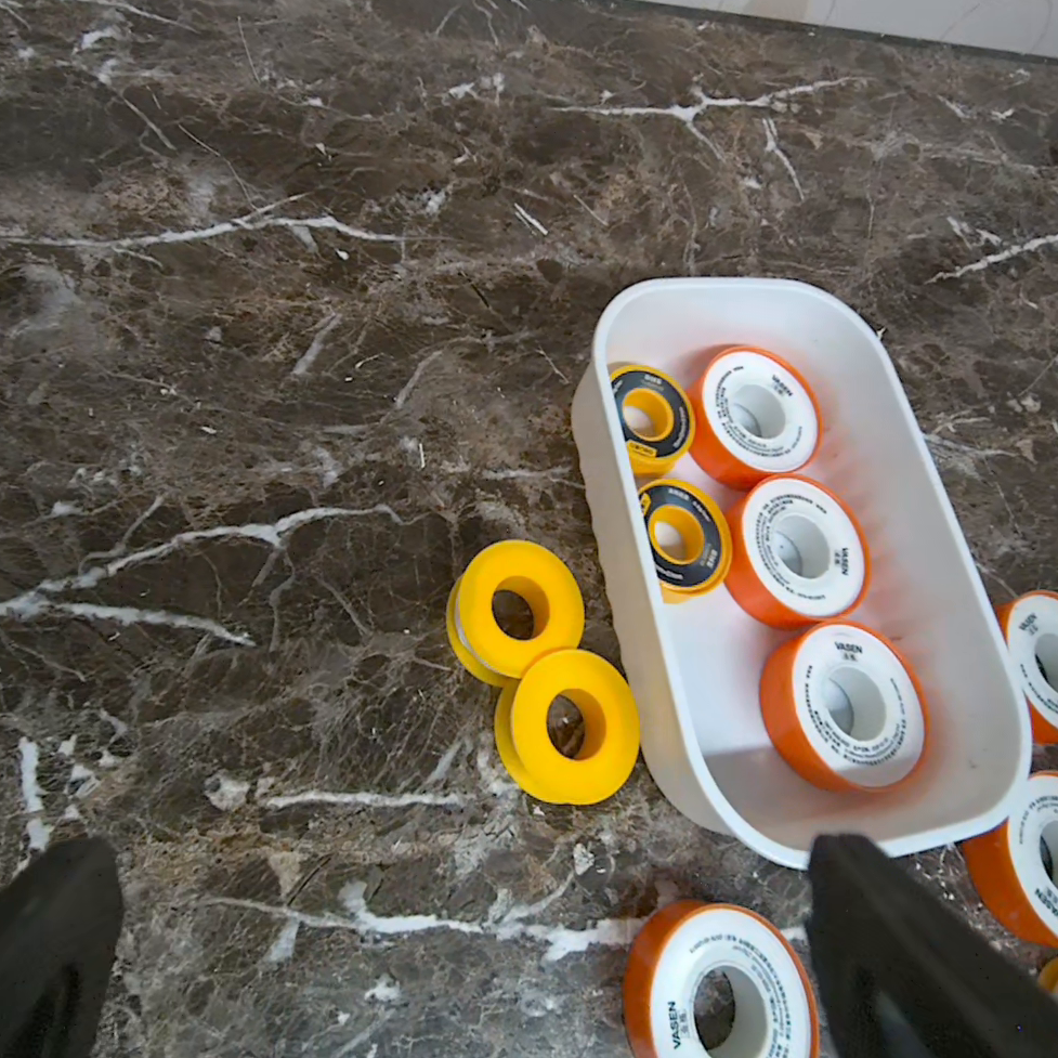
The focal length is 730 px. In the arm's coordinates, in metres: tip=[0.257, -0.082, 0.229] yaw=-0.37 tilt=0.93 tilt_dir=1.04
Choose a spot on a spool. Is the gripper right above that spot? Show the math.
Spool: at (1053, 869)
Going straight down, the gripper lands at: (339, 842)
Gap right in the image ≈ 0.340 m
Gap up in the image ≈ -0.012 m
Image right, in the arm's axes = (cos(yaw), sin(yaw)) = (cos(-0.37), sin(-0.37)) = (0.932, -0.362)
Image up, in the arm's axes = (-sin(yaw), cos(yaw)) = (0.362, 0.932)
Move = gap right * image right + gap up * image up = 0.340 * (0.932, -0.362) + (-0.012) * (0.362, 0.932) = (0.313, -0.134) m
Goal = tip + move = (0.257, -0.082) + (0.313, -0.134) = (0.570, -0.216) m
Distance to move = sqrt(0.313^2 + (-0.134)^2) = 0.340 m
Lined up (within 0.02 m)? 0.340 >= 0.02, so no
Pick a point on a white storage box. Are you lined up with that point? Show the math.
White storage box: at (699, 647)
Going straight down, the gripper lands at: (339, 842)
Gap right in the image ≈ 0.170 m
Gap up in the image ≈ 0.080 m
Image right, in the arm's axes = (cos(yaw), sin(yaw)) = (cos(-0.37), sin(-0.37)) = (0.932, -0.362)
Image up, in the arm's axes = (-sin(yaw), cos(yaw)) = (0.362, 0.932)
Move = gap right * image right + gap up * image up = 0.170 * (0.932, -0.362) + 0.080 * (0.362, 0.932) = (0.187, 0.013) m
Goal = tip + move = (0.257, -0.082) + (0.187, 0.013) = (0.444, -0.069) m
Distance to move = sqrt(0.187^2 + 0.013^2) = 0.187 m
Lined up (within 0.02 m)? 0.187 >= 0.02, so no
